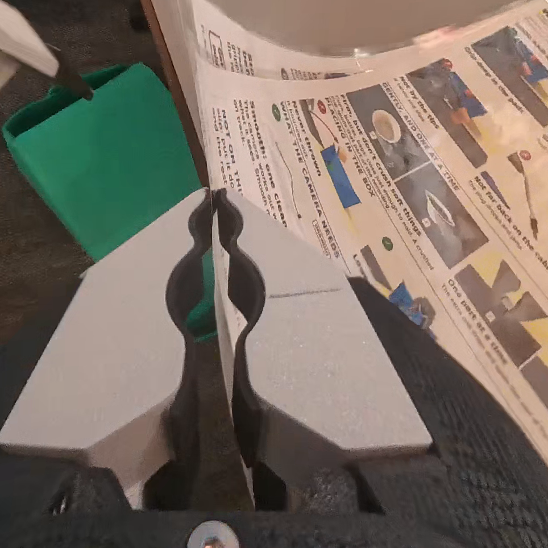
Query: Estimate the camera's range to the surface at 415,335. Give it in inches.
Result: 3.5 inches
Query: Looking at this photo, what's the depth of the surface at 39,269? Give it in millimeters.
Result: 882 millimeters
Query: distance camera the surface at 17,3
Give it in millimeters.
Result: 1021 millimeters
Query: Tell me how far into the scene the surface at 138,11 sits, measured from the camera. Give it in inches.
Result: 41.2 inches
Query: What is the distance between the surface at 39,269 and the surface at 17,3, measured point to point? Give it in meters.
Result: 0.702 meters
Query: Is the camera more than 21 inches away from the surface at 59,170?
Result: yes
